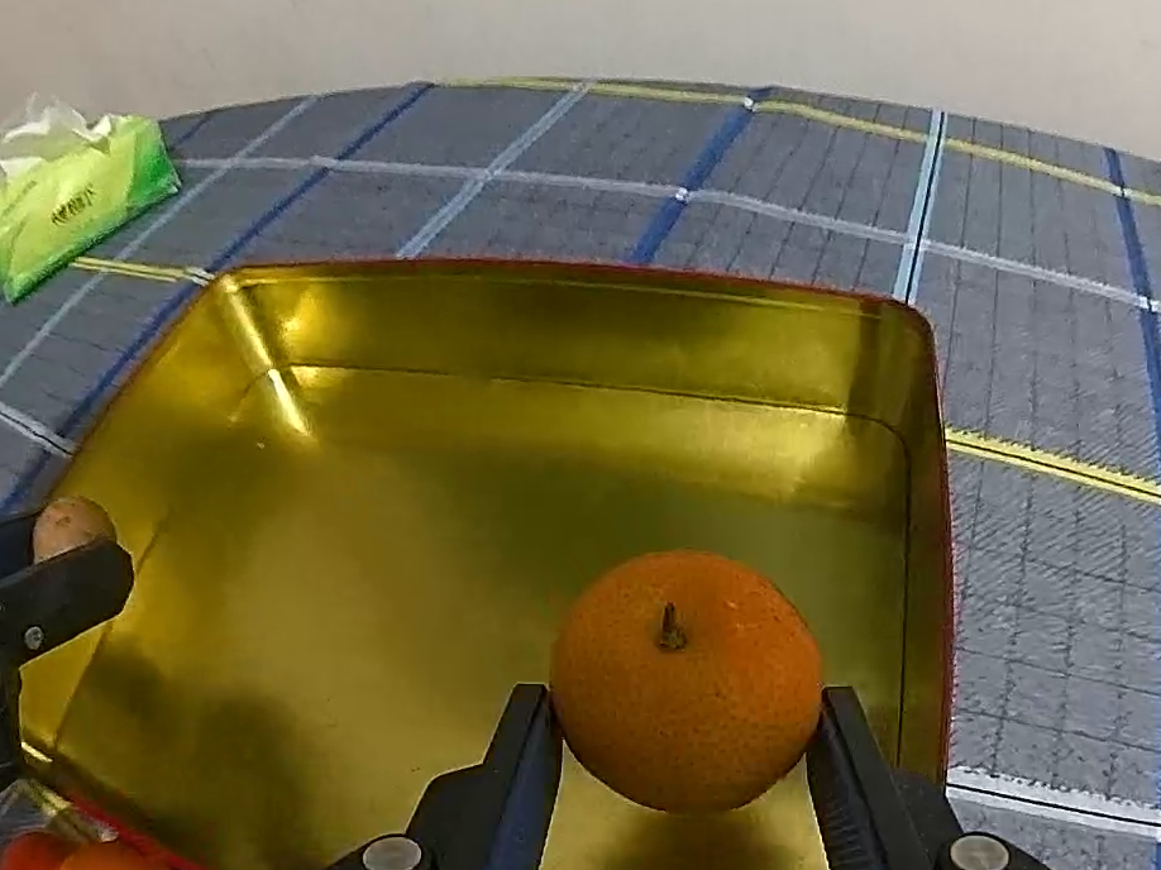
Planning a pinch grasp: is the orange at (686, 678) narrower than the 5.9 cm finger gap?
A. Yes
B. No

A

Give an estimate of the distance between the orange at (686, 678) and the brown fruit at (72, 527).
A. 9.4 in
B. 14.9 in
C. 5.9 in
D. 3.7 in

C

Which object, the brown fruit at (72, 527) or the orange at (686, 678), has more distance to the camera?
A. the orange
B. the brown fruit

B

